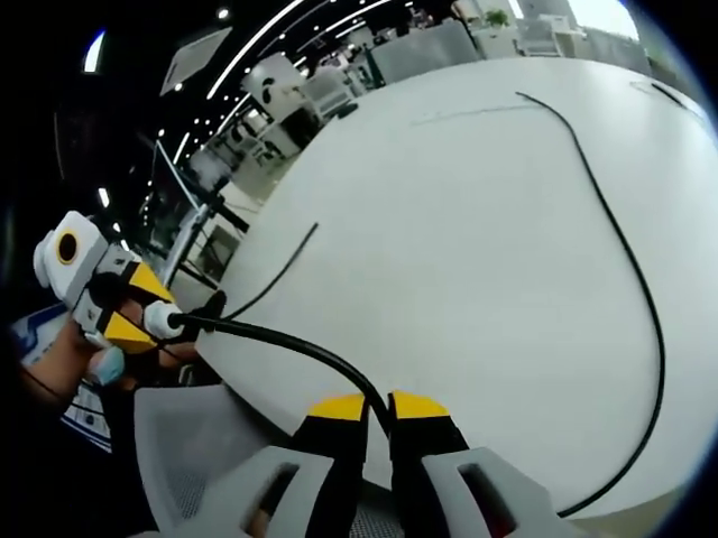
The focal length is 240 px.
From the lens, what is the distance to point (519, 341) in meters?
0.153

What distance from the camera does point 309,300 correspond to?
0.304 m

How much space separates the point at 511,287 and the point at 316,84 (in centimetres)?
308.3

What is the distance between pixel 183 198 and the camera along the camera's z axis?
465 millimetres

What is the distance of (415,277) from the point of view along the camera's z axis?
23.7 cm

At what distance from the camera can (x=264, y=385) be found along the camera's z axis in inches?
10.61

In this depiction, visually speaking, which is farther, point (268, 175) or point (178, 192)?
point (268, 175)

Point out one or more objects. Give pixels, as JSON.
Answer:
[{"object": "gland", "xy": [159, 321]}, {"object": "cable", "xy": [282, 342]}]

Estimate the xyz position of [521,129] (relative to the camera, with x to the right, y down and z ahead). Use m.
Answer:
(0.238, -0.235, 0.261)

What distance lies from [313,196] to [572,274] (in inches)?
18.36

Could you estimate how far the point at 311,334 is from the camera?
27.2 cm

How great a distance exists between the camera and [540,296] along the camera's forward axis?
6.26 inches

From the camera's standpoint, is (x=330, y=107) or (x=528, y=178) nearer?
(x=528, y=178)

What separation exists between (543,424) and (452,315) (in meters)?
0.123

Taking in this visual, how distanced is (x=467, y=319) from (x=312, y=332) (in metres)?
0.175

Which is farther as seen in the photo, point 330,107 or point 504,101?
point 330,107

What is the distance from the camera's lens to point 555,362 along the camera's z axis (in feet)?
0.419

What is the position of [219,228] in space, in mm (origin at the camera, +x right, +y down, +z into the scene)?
(-1301, -439, 1727)
